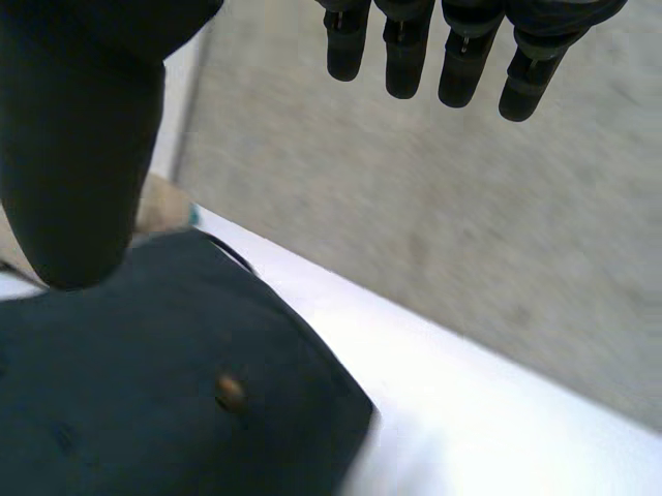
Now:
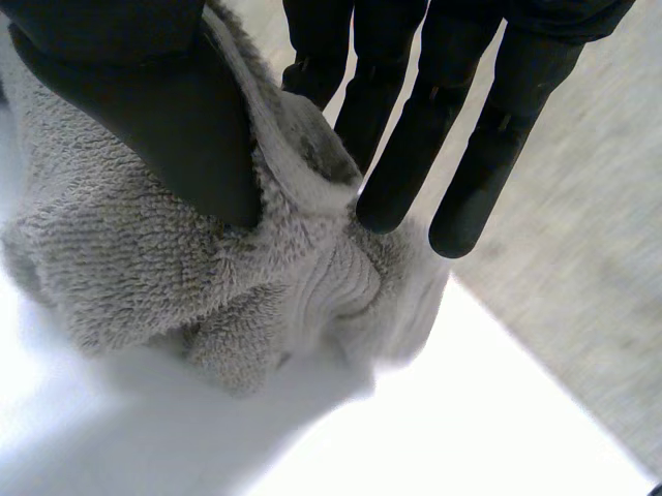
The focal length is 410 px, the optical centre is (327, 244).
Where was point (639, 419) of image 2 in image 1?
out of view
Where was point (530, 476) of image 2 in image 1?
out of view
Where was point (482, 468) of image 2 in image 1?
out of view
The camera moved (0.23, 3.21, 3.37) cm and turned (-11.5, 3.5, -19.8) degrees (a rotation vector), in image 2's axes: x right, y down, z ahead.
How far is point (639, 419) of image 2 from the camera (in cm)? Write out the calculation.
Match in image 1: out of view, so can't triangulate
Depth by eye ≈ 51.5 cm
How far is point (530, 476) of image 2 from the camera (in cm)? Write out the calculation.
Match in image 1: out of view, so can't triangulate
Depth by eye ≈ 37.8 cm
